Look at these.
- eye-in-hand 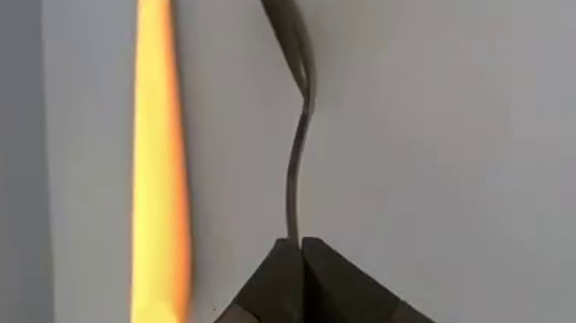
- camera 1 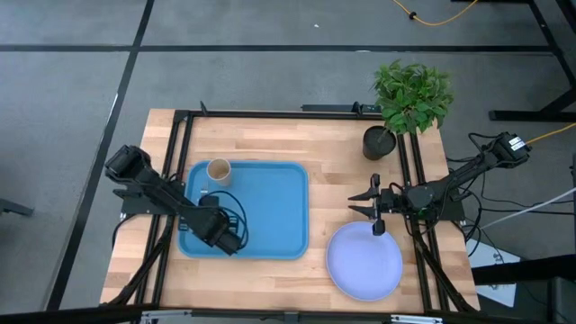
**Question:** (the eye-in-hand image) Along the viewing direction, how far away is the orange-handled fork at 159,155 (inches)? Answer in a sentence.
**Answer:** The camera is 6.2in from the orange-handled fork at 159,155.

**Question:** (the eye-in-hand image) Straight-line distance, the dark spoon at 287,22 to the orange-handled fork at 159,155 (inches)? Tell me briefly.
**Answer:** Straight line: 2.3in.

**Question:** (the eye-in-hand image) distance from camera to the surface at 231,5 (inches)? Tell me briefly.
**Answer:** 6.2in from the camera.

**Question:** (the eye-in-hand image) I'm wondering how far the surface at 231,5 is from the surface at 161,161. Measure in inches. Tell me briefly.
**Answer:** About 2.1in, straight-line.

